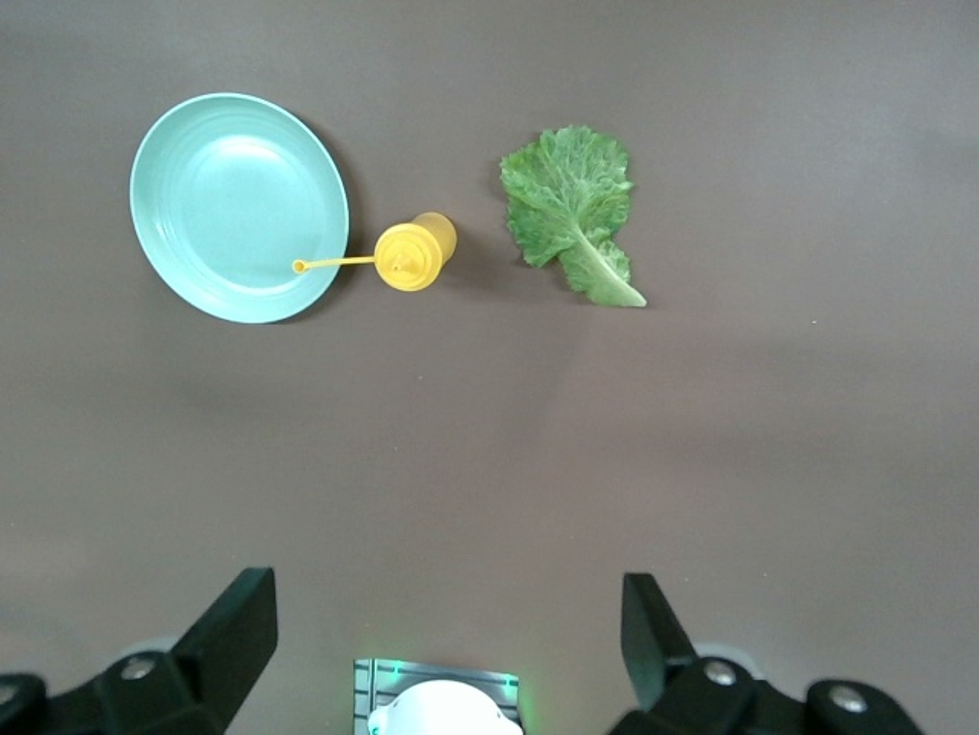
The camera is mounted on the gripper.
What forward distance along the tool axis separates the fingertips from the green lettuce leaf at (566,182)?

around 14.6 in

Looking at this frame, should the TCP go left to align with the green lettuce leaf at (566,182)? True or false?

false

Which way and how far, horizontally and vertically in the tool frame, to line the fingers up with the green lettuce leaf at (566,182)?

3.1 in to the right, 7.1 in up

